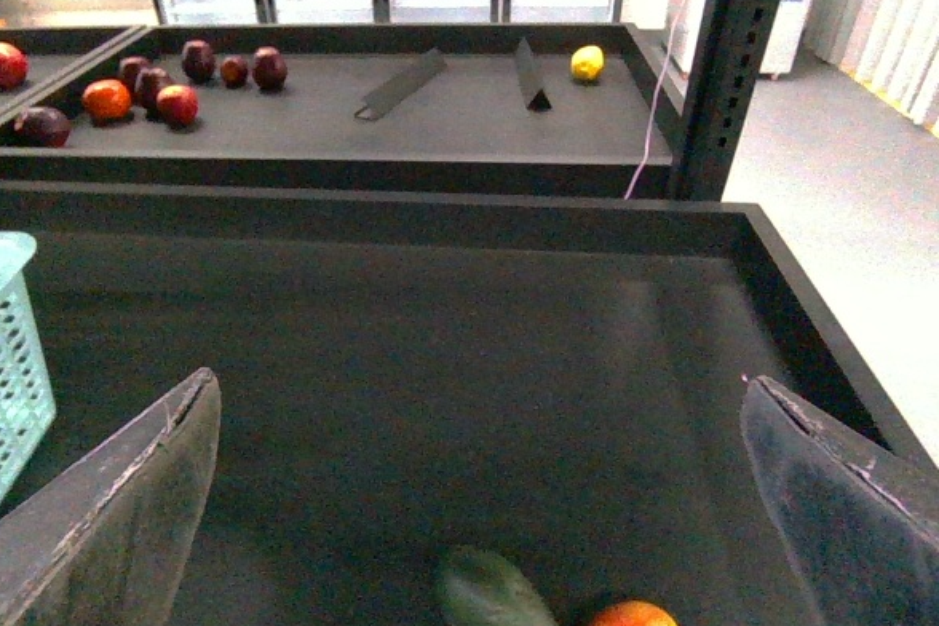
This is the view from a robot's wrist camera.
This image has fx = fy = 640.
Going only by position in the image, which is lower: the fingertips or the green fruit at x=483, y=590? the green fruit at x=483, y=590
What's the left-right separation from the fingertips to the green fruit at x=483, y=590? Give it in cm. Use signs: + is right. +2.9
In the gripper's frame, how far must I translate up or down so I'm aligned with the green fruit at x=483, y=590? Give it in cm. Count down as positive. +35.1
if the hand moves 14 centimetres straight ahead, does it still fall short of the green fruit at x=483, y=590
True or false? true
